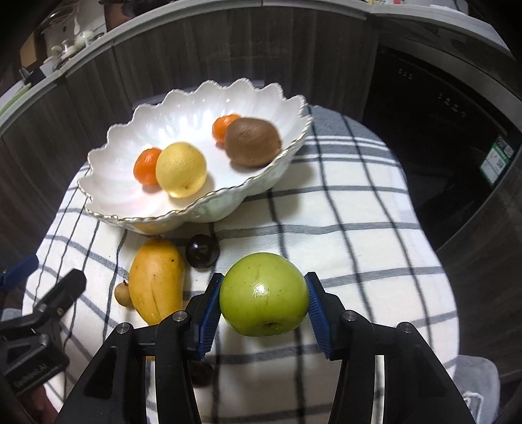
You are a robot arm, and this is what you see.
> From the camera's view, to reach the white scalloped bowl at (108, 192), which way must the green apple at (264, 298) travel horizontally?
left
> Is the dark plum at (202, 251) too wide to go between the gripper's fingers at their full opening of 5 cm? Write 1 for yes and 0 for no.
0
> versus the green apple at (264, 298), is the white scalloped bowl at (108, 192) farther or closer in camera depth?
farther
> Moving the green apple at (264, 298) toward the small brown fruit at (122, 294): is that a move to the left or to the right in this view?
left
> Direction check: does moving the lemon at (181, 174) to the green apple at (264, 298) mean going left or right in the image?
right
> To bring the yellow mango at (155, 280) to the green apple at (264, 298), should the robot move it toward the left or the right side of the image?
right
> Is the kiwi at (253, 142) farther from the camera or closer to it than the yellow mango at (155, 280)?
farther
